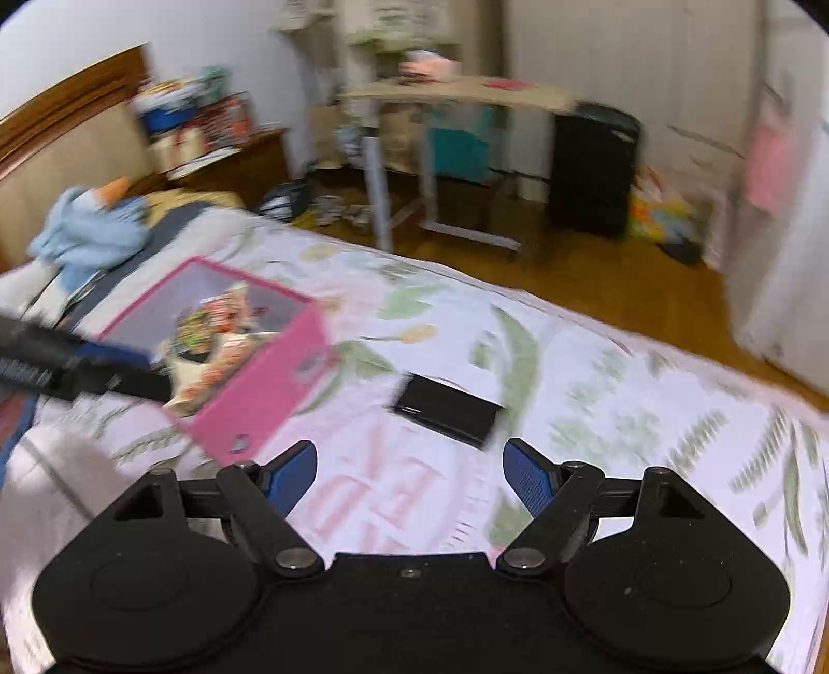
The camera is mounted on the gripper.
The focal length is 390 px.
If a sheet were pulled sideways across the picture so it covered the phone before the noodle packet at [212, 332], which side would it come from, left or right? right
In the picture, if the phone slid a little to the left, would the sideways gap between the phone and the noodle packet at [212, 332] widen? no
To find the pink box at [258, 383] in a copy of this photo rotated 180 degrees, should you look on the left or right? right
